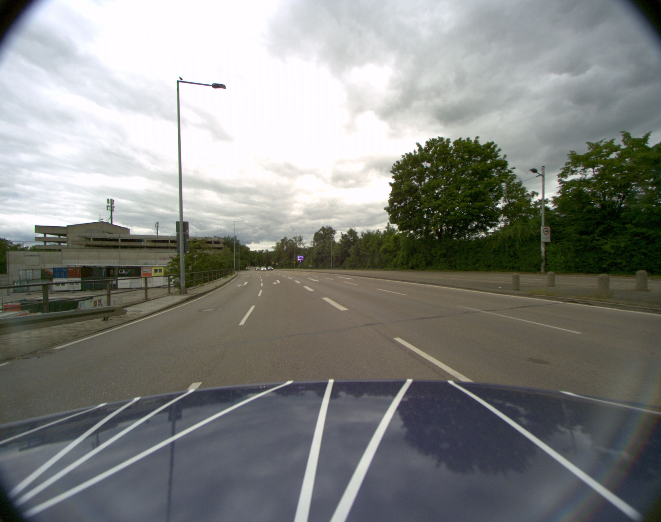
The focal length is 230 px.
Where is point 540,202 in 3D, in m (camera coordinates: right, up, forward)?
(19.65, 5.74, 21.83)

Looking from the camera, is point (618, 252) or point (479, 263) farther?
point (479, 263)

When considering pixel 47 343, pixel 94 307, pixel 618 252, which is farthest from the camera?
pixel 94 307

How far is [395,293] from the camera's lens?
11610 mm

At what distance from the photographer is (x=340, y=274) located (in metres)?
29.5

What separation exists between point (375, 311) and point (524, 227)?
20.6 m

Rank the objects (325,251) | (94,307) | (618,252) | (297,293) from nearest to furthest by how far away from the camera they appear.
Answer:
(297,293), (618,252), (94,307), (325,251)

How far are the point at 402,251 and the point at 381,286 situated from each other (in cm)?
2064

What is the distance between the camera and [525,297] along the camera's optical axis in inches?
349

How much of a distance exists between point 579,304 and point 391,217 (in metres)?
24.1

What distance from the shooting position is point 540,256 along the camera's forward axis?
736 inches

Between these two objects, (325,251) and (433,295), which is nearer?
(433,295)

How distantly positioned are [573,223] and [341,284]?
1845 centimetres

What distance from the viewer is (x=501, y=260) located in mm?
21535

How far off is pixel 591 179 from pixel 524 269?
25.5 feet

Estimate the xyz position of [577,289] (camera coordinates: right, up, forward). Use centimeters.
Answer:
(1073, -115, 1016)

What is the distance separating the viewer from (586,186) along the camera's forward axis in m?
16.2

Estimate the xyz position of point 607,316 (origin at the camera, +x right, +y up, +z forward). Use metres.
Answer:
(7.24, -1.38, 6.10)

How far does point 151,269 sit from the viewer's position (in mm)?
62767

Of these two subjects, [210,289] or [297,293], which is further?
[210,289]

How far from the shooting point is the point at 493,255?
22267mm

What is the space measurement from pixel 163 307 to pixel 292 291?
652 centimetres

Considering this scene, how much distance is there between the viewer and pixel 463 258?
25.8 metres
